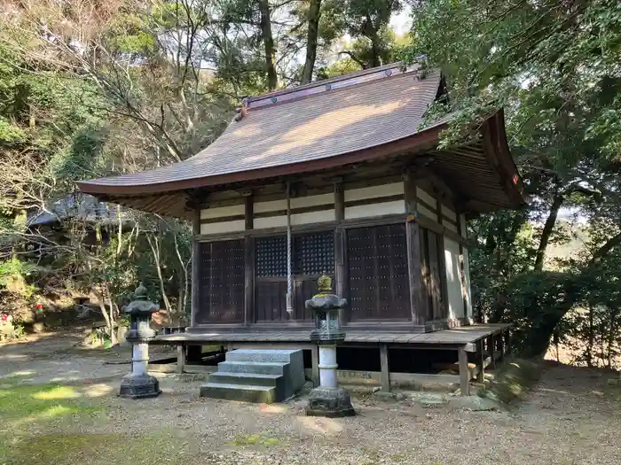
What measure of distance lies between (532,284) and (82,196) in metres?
12.9

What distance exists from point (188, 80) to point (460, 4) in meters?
10.0

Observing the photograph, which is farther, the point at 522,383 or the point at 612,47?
the point at 522,383

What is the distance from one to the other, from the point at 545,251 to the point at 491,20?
9.22 meters

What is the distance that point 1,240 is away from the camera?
1421cm

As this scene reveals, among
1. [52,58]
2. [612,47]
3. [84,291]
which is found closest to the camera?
[612,47]

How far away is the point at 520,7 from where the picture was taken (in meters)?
5.32

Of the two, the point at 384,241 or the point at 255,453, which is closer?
the point at 255,453

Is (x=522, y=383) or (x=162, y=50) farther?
(x=162, y=50)

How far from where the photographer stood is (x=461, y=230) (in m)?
9.98

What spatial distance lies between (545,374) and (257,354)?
6294 millimetres

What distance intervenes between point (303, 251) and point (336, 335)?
2768mm

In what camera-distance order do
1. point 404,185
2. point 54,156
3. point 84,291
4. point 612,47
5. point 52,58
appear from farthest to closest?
point 84,291 → point 54,156 → point 52,58 → point 404,185 → point 612,47

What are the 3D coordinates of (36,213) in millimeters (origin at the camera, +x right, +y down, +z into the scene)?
(-8838, -630, 14867)

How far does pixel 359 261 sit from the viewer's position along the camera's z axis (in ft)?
23.5

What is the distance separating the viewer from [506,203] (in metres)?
9.58

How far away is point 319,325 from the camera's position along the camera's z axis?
5.08m

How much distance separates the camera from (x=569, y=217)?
13.2m

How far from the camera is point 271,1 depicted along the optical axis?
55.4 feet

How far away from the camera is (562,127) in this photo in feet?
28.7

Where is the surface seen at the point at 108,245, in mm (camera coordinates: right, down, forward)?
(-6648, 438, 15164)

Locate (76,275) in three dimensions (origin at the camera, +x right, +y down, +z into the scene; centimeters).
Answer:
(-770, 140, 1516)

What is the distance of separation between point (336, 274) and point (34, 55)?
967cm
